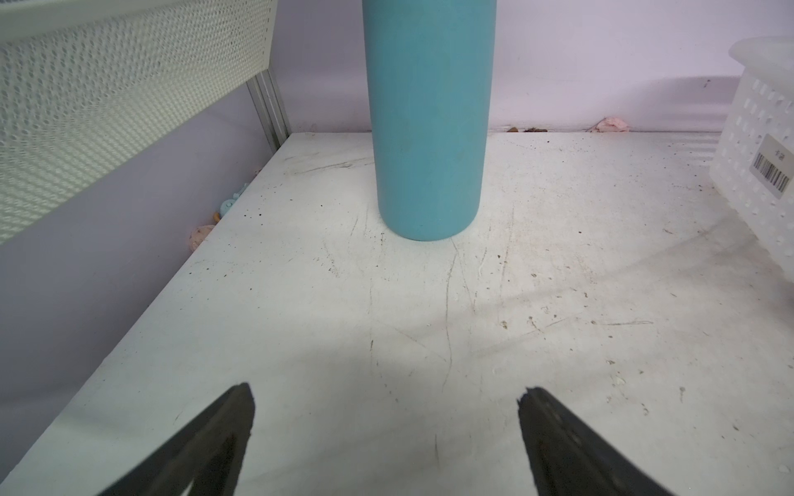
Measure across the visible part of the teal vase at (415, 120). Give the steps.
True size ≈ 8.5 cm
Edges: (371, 120), (487, 120)
Apparent size = 487 − 371 = 116 px
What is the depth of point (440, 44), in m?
0.16
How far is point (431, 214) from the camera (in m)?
0.24
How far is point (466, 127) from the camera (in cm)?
19.5
